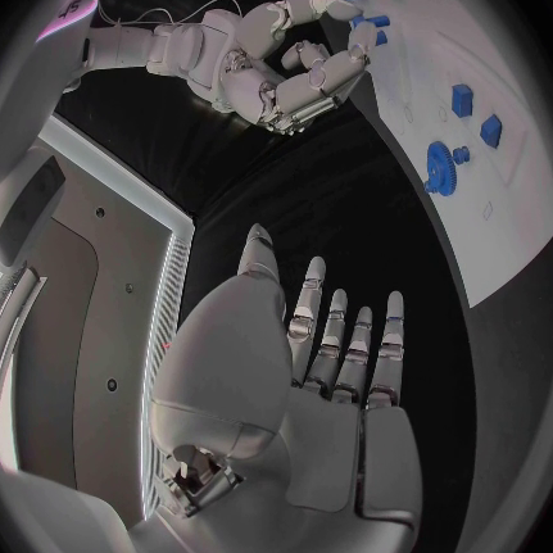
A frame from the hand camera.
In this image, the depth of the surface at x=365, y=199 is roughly 64.5 cm.
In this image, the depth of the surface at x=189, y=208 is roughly 154.9 cm.
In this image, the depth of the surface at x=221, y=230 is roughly 124.2 cm.
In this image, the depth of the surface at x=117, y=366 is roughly 90.7 cm.
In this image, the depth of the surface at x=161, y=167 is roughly 113.2 cm.
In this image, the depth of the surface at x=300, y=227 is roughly 80.8 cm.
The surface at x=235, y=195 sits 122.8 cm from the camera.
